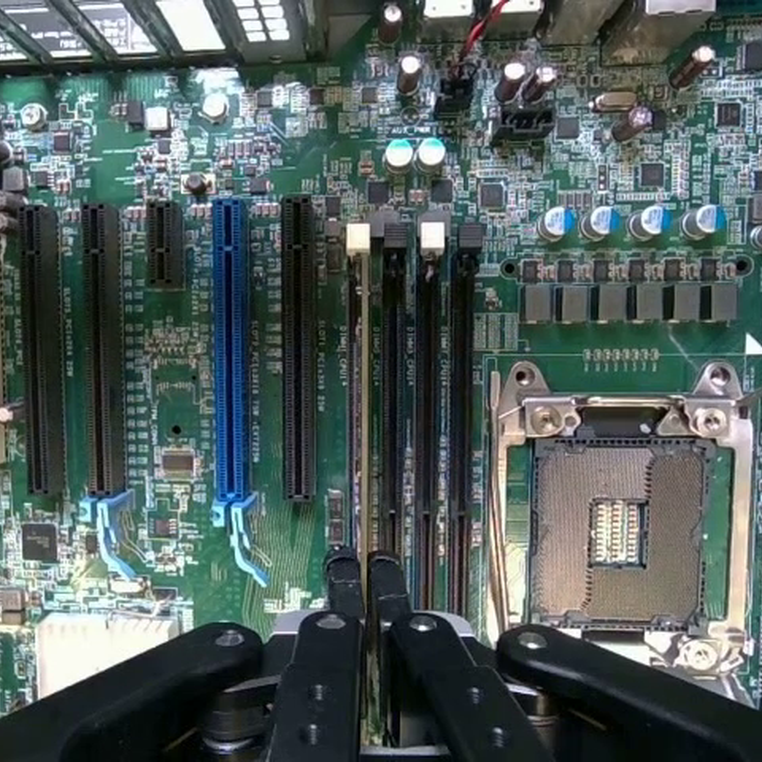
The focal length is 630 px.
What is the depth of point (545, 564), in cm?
18.8
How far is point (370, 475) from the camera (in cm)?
19.1
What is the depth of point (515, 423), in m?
0.186
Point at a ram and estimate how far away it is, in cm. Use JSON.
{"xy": [359, 413], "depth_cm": 18.9}
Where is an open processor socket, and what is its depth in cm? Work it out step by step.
Pixel: (626, 532)
Endpoints: (489, 529), (750, 529)
Size in pixels = 750 − 489 = 261 px
Physical size ≈ 7.6 cm
Depth = focal length × physical size ÷ size in pixels = 630 × 7.6 ÷ 261 = 18.3 cm
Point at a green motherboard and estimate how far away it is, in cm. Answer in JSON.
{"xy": [183, 383], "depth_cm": 19.7}
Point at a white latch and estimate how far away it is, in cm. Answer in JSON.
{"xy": [356, 238], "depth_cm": 17.1}
